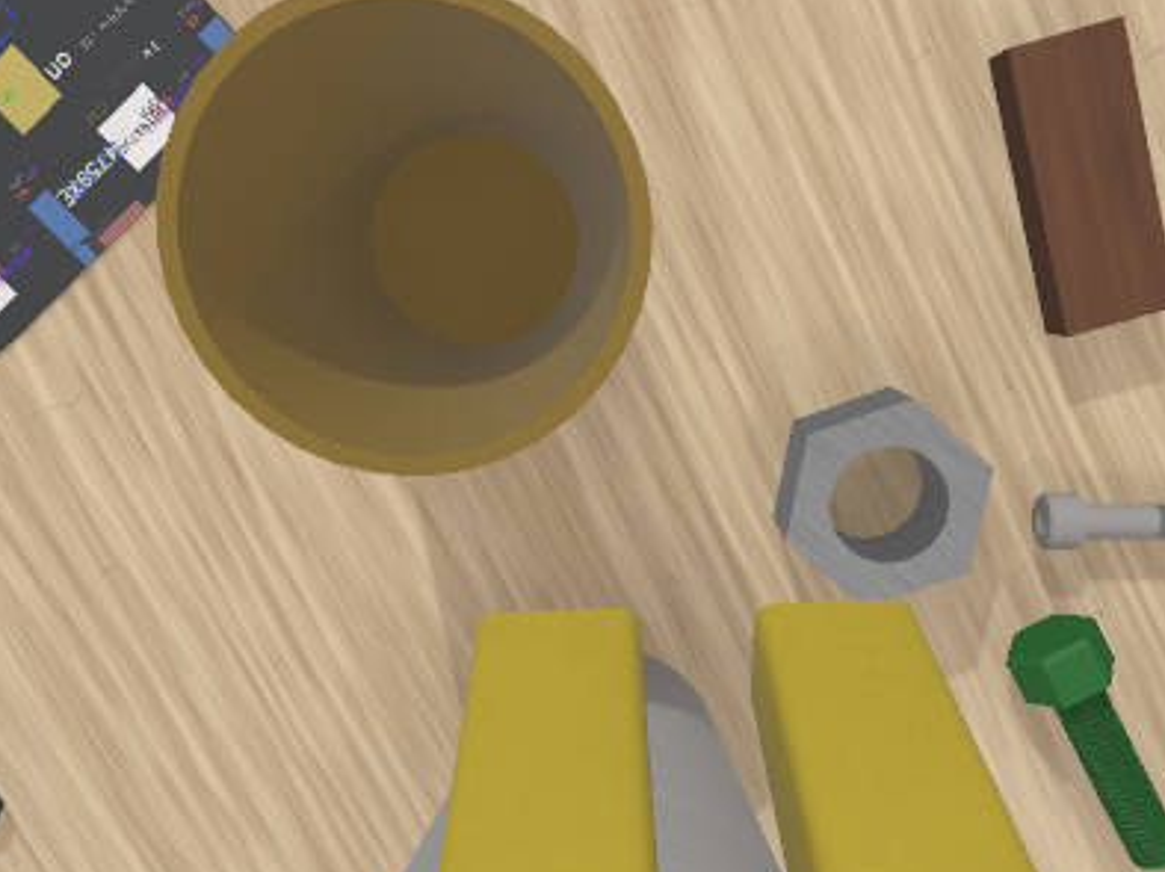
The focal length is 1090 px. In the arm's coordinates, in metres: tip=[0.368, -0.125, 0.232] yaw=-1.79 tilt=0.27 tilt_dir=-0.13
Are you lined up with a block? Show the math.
Block: pixel (1083, 178)
Where the gripper would land: (649, 394)
Gap right in the picture ~ 0.088 m
Gap up in the picture ~ 0.043 m
Picture right, in the arm's axes = (cos(yaw), sin(yaw)) = (cos(-1.79), sin(-1.79)) = (-0.217, -0.976)
Picture up, in the arm's axes = (-sin(yaw), cos(yaw)) = (0.976, -0.217)
Move = gap right * picture right + gap up * picture up = 0.088 * (-0.217, -0.976) + 0.043 * (0.976, -0.217) = (0.023, -0.095) m
Target = tip + move = (0.368, -0.125) + (0.023, -0.095) = (0.391, -0.220) m
Distance to move = sqrt(0.023**2 + (-0.095)**2) = 0.098 m
Lined up (within 0.02 m)? 0.098 >= 0.02, so no
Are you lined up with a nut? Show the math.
Nut: pixel (932, 518)
Where the gripper would land: (649, 394)
Gap right in the picture ~ 0.059 m
Gap up in the picture ~ -0.026 m
Picture right, in the arm's axes = (cos(yaw), sin(yaw)) = (cos(-1.79), sin(-1.79)) = (-0.217, -0.976)
Picture up, in the arm's axes = (-sin(yaw), cos(yaw)) = (0.976, -0.217)
Move = gap right * picture right + gap up * picture up = 0.059 * (-0.217, -0.976) + (-0.026) * (0.976, -0.217) = (-0.038, -0.052) m
Target = tip + move = (0.368, -0.125) + (-0.038, -0.052) = (0.330, -0.177) m
Distance to move = sqrt((-0.038)**2 + (-0.052)**2) = 0.064 m
Lined up (within 0.02 m)? 0.064 >= 0.02, so no
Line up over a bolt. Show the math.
Bolt: pixel (1074, 684)
Where the gripper would land: (649, 394)
Gap right in the picture ~ 0.088 m
Gap up in the picture ~ -0.061 m
Picture right, in the arm's axes = (cos(yaw), sin(yaw)) = (cos(-1.79), sin(-1.79)) = (-0.217, -0.976)
Picture up, in the arm's axes = (-sin(yaw), cos(yaw)) = (0.976, -0.217)
Move = gap right * picture right + gap up * picture up = 0.088 * (-0.217, -0.976) + (-0.061) * (0.976, -0.217) = (-0.079, -0.073) m
Target = tip + move = (0.368, -0.125) + (-0.079, -0.073) = (0.289, -0.198) m
Distance to move = sqrt((-0.079)**2 + (-0.073)**2) = 0.108 m
Lined up before moving (within 0.02 m)? 0.108 >= 0.02, so no
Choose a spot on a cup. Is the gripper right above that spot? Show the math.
Cup: pixel (403, 223)
Where the gripper would land: (649, 394)
Gap right in the picture ~ -0.050 m
Gap up in the picture ~ 0.038 m
Picture right, in the arm's axes = (cos(yaw), sin(yaw)) = (cos(-1.79), sin(-1.79)) = (-0.217, -0.976)
Picture up, in the arm's axes = (-sin(yaw), cos(yaw)) = (0.976, -0.217)
Move = gap right * picture right + gap up * picture up = -0.050 * (-0.217, -0.976) + 0.038 * (0.976, -0.217) = (0.048, 0.041) m
Target = tip + move = (0.368, -0.125) + (0.048, 0.041) = (0.416, -0.084) m
Distance to move = sqrt(0.048**2 + 0.041**2) = 0.063 m
Lined up (within 0.02 m)? 0.063 >= 0.02, so no
